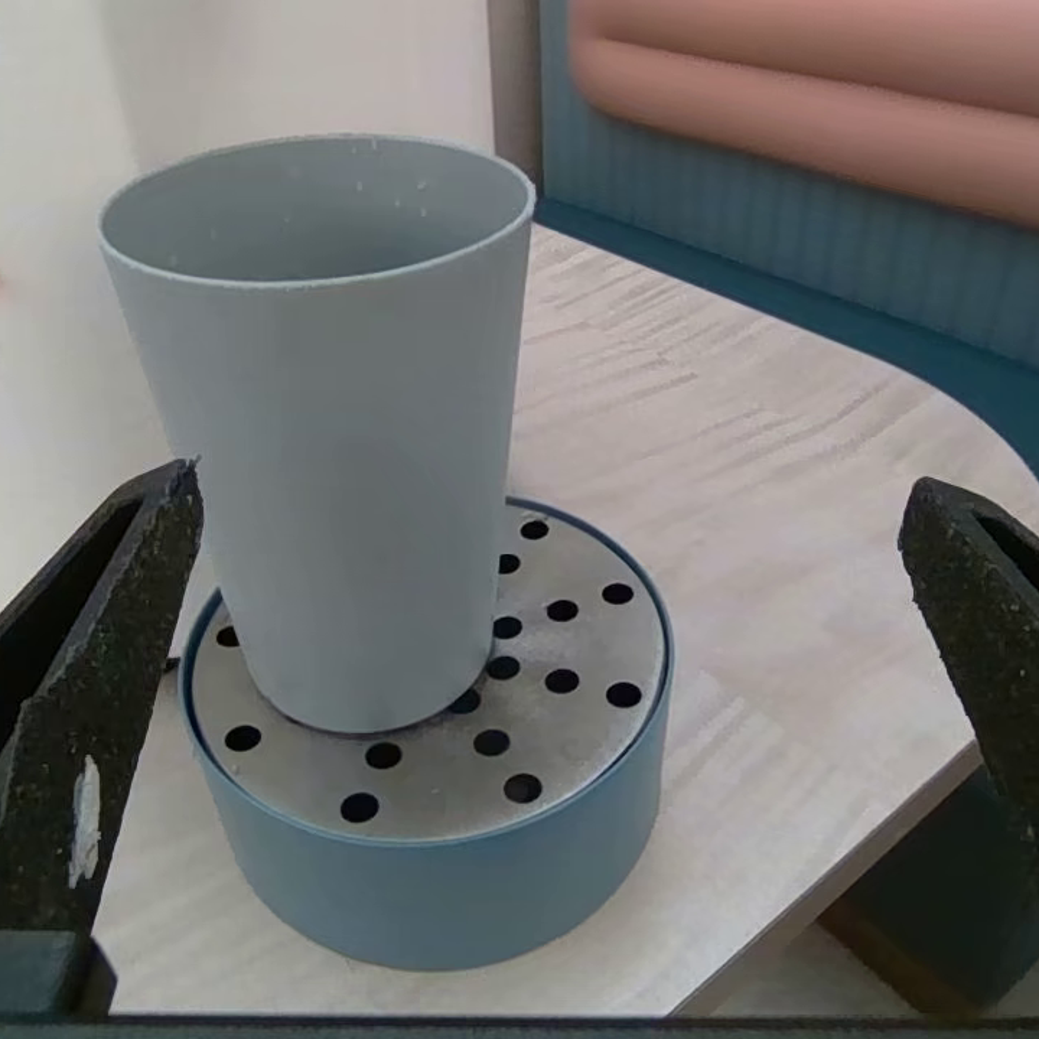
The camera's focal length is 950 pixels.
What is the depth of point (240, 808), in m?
0.205
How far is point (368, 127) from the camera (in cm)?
23.2
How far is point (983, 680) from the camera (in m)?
0.106
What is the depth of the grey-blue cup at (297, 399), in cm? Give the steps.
Physical size ≈ 12.2 cm
Edges: (268, 699), (324, 138)
Size in pixels = √((324 − 268)² + (699 − 138)²) = 564 px
Distance = focal length × physical size ÷ size in pixels = 950 × 12.2 ÷ 564 = 20.5 cm
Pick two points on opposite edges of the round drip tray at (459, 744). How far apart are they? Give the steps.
Physical size ≈ 10.7 cm
Edges: (222, 821), (668, 677)
Size in pixels = √((668 − 222)² + (821 − 677)²) = 469 px
